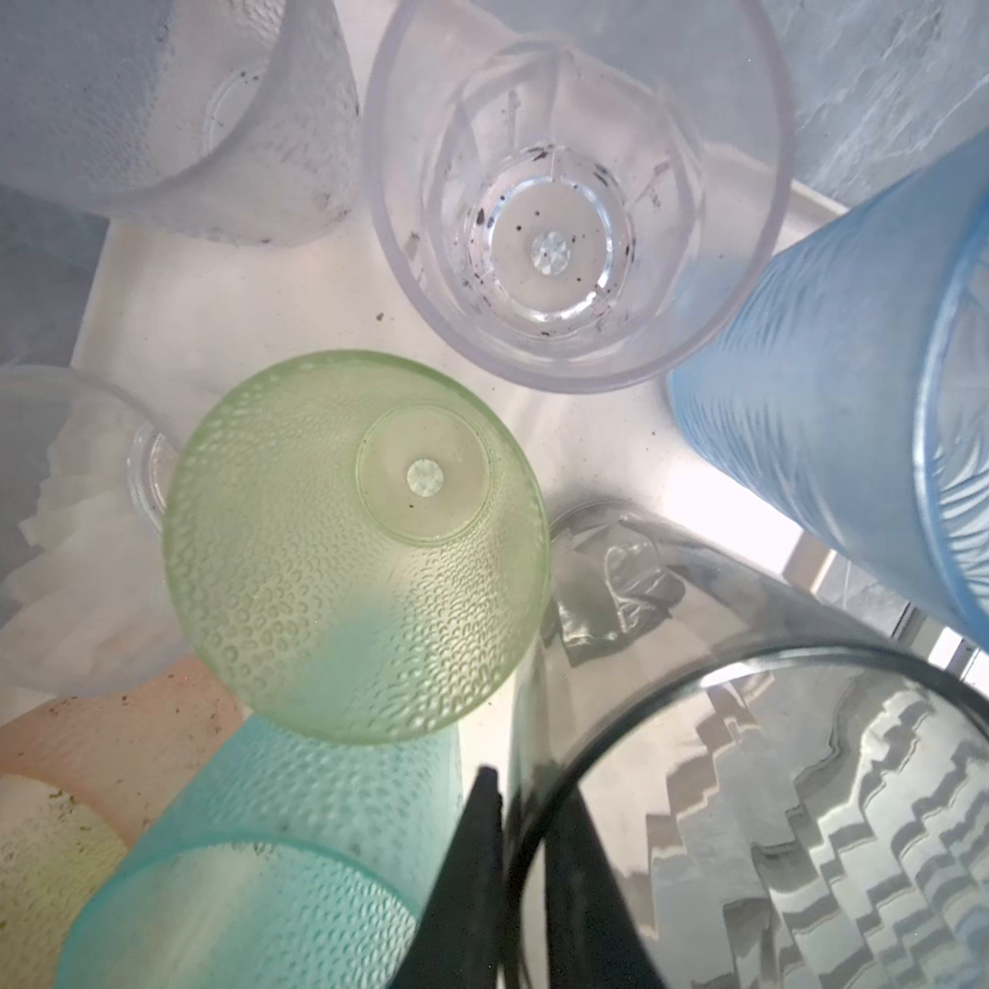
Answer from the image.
Question: I need to point straight at the short green tumbler at (311,609). How much left/right, how much up/down?
A. 1.7 inches left, 0.6 inches up
B. 1.7 inches right, 0.6 inches up
Answer: A

Question: Lining up with the tall teal tumbler at (274,883) — what's the left/right and up/down move for the gripper?
A. 1.8 inches right, 0.9 inches up
B. 1.8 inches left, 0.9 inches up
C. 1.8 inches left, 0.9 inches down
D. 1.8 inches right, 0.9 inches down
Answer: C

Question: What distance is the tall teal tumbler at (274,883) from the camera at?
A. 4.1 inches
B. 7.9 inches
Answer: A

Question: Is the short green tumbler at (311,609) still farther away than 2 inches along the line the tool tip is pointing?
A. No
B. Yes
Answer: A

